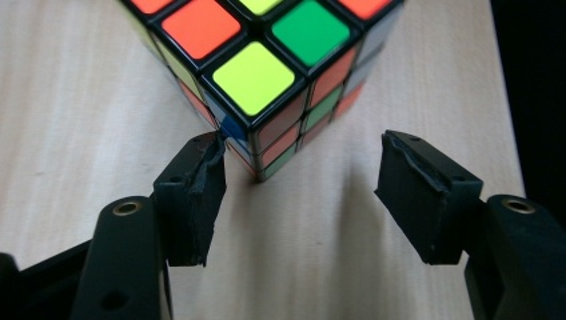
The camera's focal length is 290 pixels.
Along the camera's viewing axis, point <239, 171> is 11.8 cm out.
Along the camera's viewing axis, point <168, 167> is 7.4 cm out.
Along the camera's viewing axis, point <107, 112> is 12.5 cm out.
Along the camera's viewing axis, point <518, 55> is 14.4 cm out.
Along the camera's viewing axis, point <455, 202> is 6.8 cm out.
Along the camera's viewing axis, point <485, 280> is 6.5 cm out.
